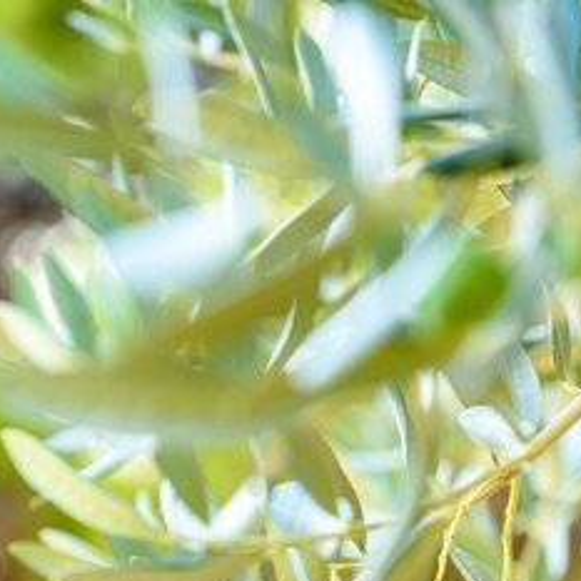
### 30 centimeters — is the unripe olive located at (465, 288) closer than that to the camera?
No

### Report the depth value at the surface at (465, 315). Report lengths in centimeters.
44.3 centimeters

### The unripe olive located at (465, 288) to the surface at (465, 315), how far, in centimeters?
0.5 centimeters

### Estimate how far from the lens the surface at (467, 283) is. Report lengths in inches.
17.4 inches

